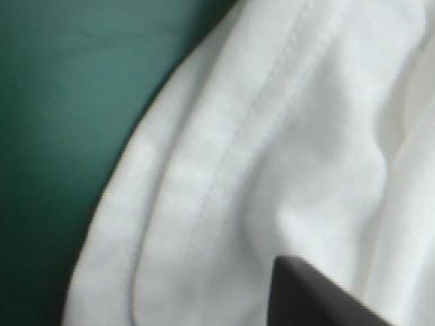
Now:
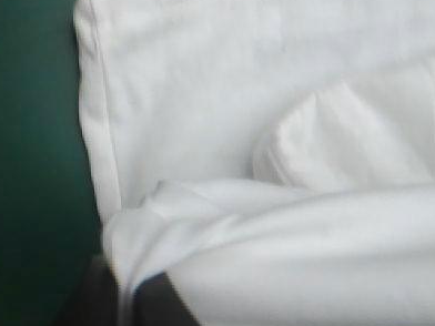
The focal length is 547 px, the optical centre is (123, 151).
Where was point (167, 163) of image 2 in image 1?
[421, 271]
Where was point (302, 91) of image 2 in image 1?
out of view
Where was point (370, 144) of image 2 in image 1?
out of view
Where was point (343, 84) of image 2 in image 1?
out of view
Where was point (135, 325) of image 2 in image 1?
on the gripper
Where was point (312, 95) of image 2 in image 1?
out of view
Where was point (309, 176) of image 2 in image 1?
out of view
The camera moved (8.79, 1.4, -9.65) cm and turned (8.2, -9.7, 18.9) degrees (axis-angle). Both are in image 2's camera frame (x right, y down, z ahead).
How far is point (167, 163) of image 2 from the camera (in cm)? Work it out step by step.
Match in image 1: (421, 271)
Lens distortion: small
Without the rotation = (421, 271) rotated by (-8.2, 9.7, -18.9) degrees = (608, 237)
Parallax in x = 608 - 167 = 441 px
Pixels from centre = 608 - 123 = 485 px
Depth = (focal length * move right - pixels from centre * move ahead) / parallax = (547 * 8.79 - 485 * (-9.65)) / 441 = (4808.13 - (-4680.25)) / 441 = 9488.38 / 441 = 21.5 cm
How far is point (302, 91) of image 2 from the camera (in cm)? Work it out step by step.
Match in image 1: out of view, so can't triangulate
Estimated depth ≈ 22.5 cm
